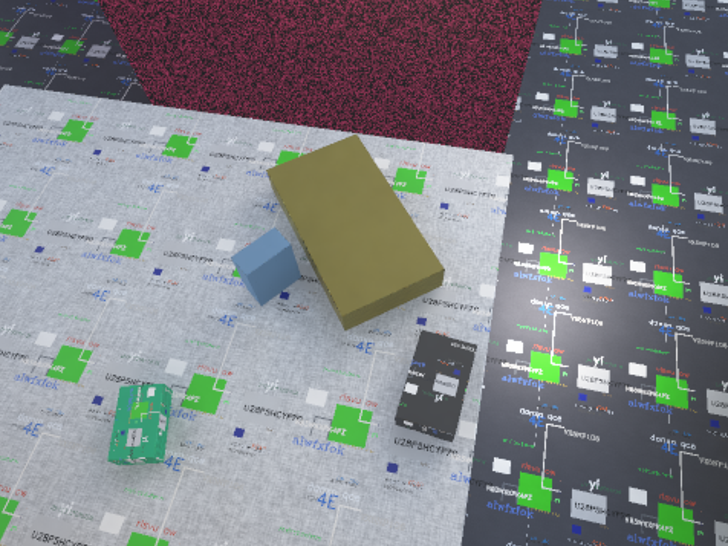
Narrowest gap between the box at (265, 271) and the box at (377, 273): 2 centimeters
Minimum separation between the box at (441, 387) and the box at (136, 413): 27 centimeters
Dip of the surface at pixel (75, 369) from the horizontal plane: 0°
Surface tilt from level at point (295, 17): 90°
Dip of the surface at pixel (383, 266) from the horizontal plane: 0°
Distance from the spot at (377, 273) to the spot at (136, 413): 33 centimeters
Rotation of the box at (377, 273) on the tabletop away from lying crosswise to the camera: 64°
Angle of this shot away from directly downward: 29°
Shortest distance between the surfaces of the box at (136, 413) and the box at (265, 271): 15 centimeters
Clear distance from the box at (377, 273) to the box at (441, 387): 6 centimeters
